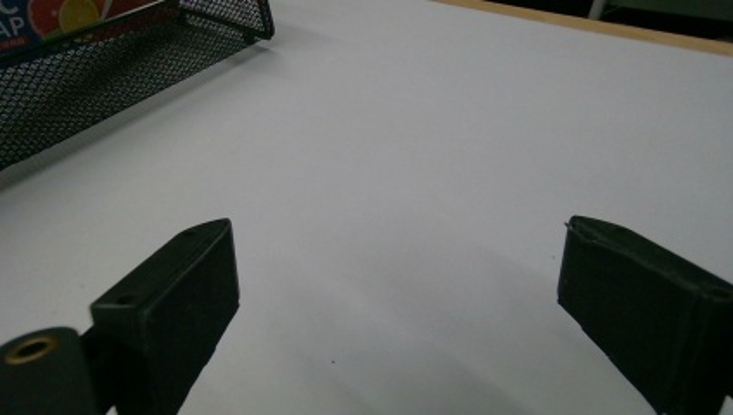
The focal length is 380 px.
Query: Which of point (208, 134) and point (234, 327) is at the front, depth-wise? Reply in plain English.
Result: Of point (208, 134) and point (234, 327), nearest the camera position is point (234, 327).
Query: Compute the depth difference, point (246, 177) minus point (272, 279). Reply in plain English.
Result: The depth offset of point (246, 177) relative to point (272, 279) is 4.6 cm.
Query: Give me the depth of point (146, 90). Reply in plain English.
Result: Point (146, 90) lies at roughly 26.5 cm from the camera.
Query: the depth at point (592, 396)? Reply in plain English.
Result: Relative to the camera, point (592, 396) sits at a depth of 12.6 cm.
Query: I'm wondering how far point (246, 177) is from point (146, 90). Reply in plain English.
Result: The straight-line distance between point (146, 90) and point (246, 177) is 12.4 cm.
